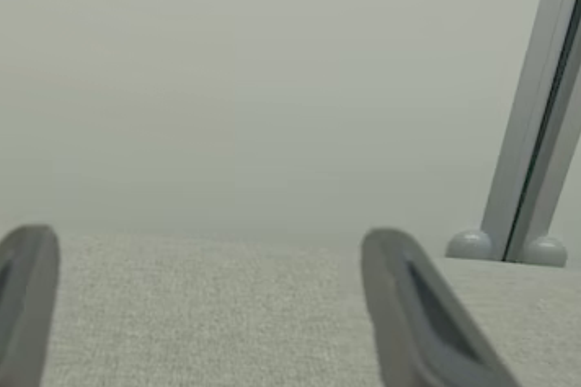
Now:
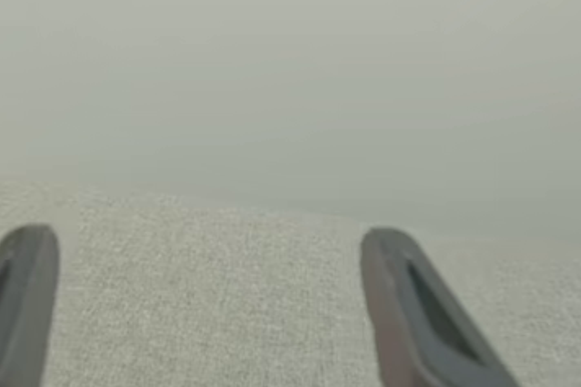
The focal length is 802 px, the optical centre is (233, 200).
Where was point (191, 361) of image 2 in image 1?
out of view
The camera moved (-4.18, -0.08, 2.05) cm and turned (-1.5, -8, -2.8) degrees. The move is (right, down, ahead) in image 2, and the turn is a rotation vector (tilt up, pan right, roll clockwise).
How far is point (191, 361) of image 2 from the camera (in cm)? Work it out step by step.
In image 1: out of view, so can't triangulate
Estimated depth ≈ 29.2 cm
